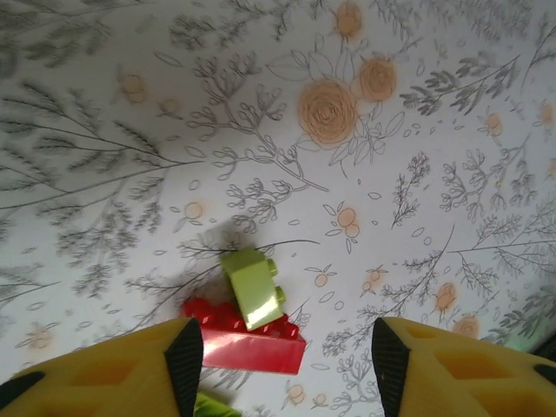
Of pixel (x=512, y=82) and pixel (x=372, y=29), which is a longer way from the camera? -> Pixel (x=512, y=82)
I want to know how far pixel (x=48, y=194) is from the camera. (in inches) -> About 6.2 inches
Given pixel (x=479, y=172) and pixel (x=123, y=170), return the one farther from the camera. -> Pixel (x=479, y=172)
distance from camera to pixel (x=248, y=327)? (in inches) -> About 6.5 inches
what depth is pixel (x=115, y=303) at
(in inches) -> About 6.8 inches
